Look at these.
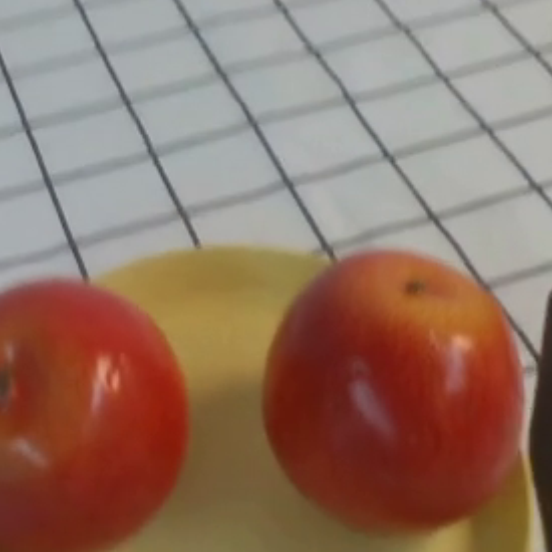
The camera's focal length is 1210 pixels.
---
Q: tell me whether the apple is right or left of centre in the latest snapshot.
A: right
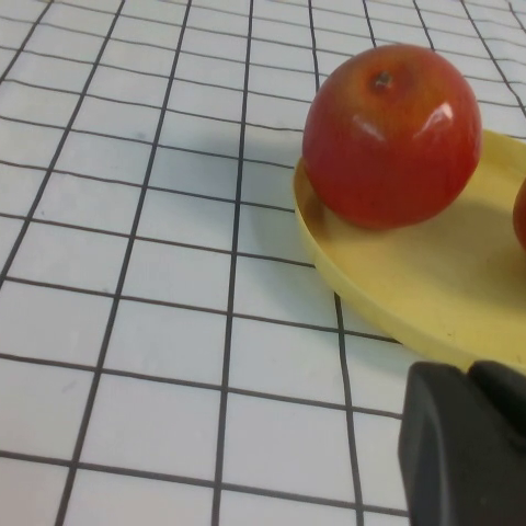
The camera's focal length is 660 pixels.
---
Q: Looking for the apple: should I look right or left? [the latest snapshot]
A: right
